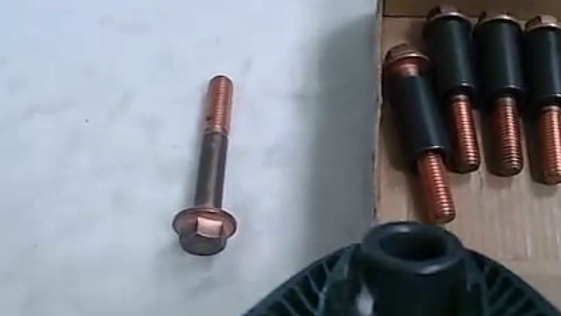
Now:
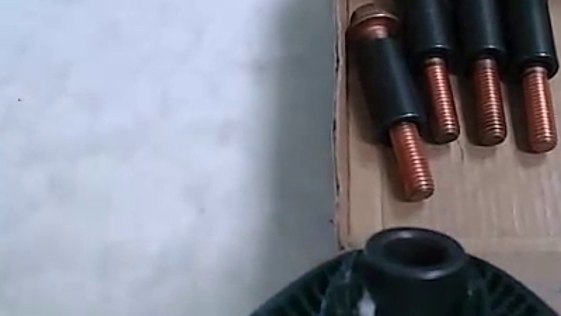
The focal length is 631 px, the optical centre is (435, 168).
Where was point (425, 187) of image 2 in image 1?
[447, 212]
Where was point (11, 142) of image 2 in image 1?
[79, 158]
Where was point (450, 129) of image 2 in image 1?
[472, 161]
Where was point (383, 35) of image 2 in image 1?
[414, 73]
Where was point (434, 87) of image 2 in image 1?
[458, 122]
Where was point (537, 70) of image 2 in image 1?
[553, 109]
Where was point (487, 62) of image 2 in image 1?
[507, 100]
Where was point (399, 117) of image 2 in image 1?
[426, 148]
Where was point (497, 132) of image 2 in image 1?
[514, 164]
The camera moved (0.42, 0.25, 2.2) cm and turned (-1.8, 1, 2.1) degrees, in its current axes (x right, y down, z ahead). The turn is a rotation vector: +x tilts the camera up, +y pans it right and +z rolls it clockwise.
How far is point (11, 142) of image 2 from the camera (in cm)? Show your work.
Match in image 1: (79, 158)
Lens distortion: small
With the camera's turn undone = (79, 158) rotated by (1.8, -1, -2.1) degrees = (64, 151)
Shift in x = 64 − 11 = 53 px
Pixels from centre = 64 − 435 = -371 px
Depth = (focal length × move right − pixels from centre × move ahead) ÷ shift = (631 × 0.42 − (-371) × 2.2) ÷ 53 = (265.02 − (-816.2)) ÷ 53 = 1081.22 ÷ 53 = 20.4 cm
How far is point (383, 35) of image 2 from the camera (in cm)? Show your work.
Match in image 1: (414, 73)
Lens distortion: small
With the camera's turn undone = (414, 73) rotated by (1.8, -1, -2.1) degrees = (399, 54)
Shift in y = 54 − 35 = 19 px
Pixels from centre = 54 − 168 = -114 px
Depth = (focal length × move down − pixels from centre × move ahead) ÷ shift = (631 × 0.25 − (-114) × 2.2) ÷ 19 = (157.75 − (-250.8)) ÷ 19 = 408.55 ÷ 19 = 21.5 cm
